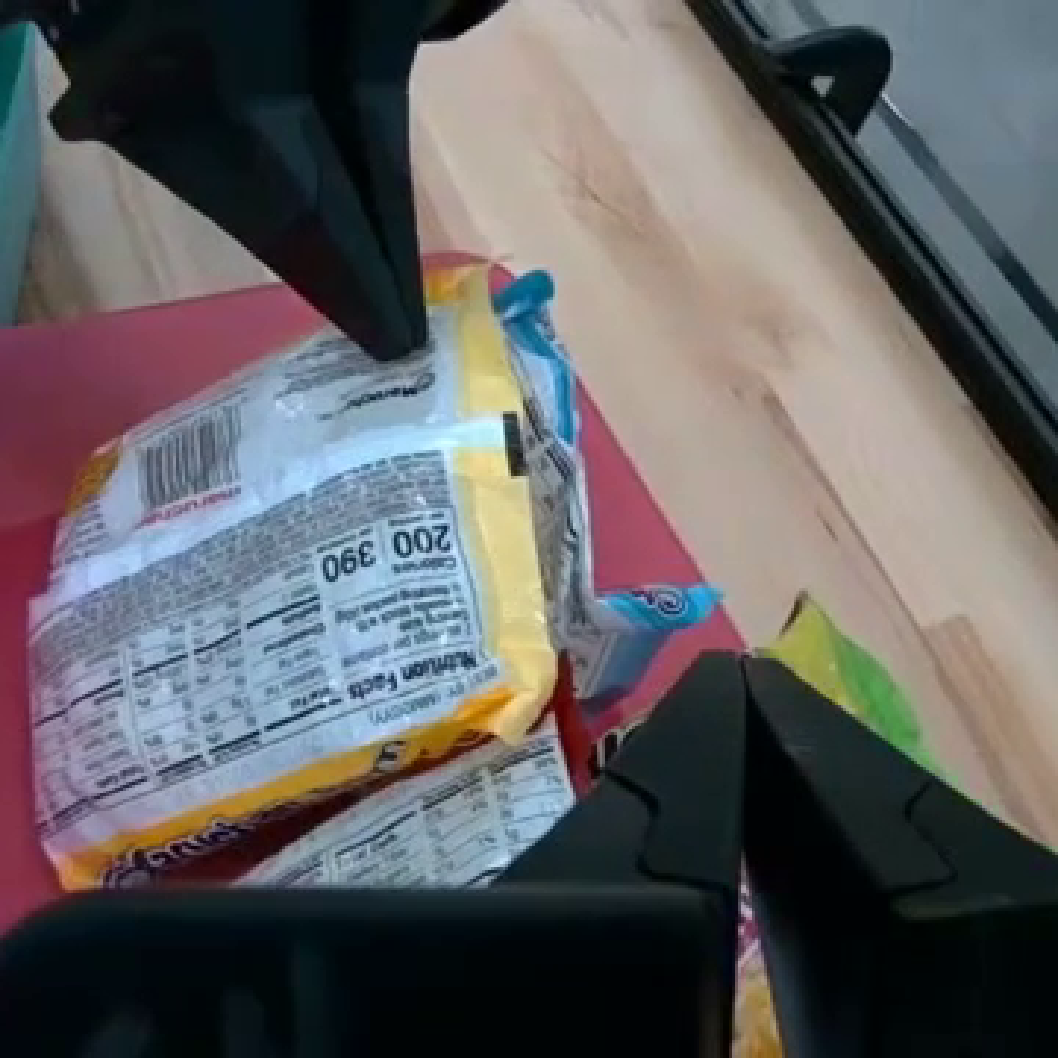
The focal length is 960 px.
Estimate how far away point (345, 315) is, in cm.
21.3
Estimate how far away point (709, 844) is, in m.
0.06
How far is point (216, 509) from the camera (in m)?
0.21
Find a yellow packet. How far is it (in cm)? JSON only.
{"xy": [289, 612], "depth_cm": 19.9}
